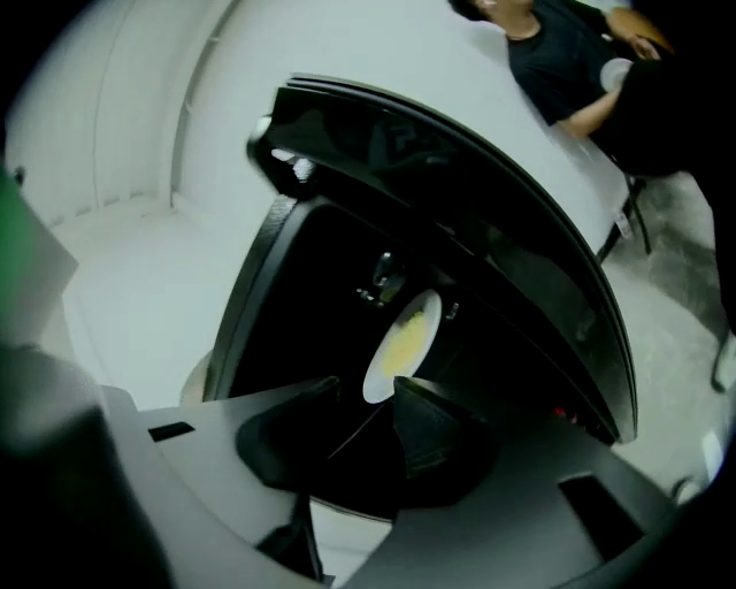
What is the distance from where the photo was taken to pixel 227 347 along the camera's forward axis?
0.453 feet

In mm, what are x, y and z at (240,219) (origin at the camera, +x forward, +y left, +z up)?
(833, 738, 431)

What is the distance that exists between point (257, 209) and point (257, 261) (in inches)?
36.87

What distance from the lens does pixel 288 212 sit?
12.4cm

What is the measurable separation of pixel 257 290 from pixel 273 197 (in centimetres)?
87.3

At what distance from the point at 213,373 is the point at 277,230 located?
0.166m

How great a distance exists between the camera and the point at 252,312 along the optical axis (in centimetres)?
13.6

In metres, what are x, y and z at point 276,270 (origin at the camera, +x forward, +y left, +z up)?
(0.132, 0.075, 0.019)

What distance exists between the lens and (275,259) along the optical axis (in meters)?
0.130

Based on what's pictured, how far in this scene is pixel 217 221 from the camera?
85.6 centimetres

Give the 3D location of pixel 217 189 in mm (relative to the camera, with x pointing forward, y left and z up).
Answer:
(768, 915, 634)

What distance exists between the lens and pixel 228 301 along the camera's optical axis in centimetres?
13.4

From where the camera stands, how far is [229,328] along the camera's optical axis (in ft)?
0.446

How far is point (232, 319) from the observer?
13.5 cm

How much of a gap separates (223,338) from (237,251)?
107.6cm

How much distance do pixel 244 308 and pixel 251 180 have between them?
3.238 ft

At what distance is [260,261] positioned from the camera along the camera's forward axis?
129mm

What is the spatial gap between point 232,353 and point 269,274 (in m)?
0.090
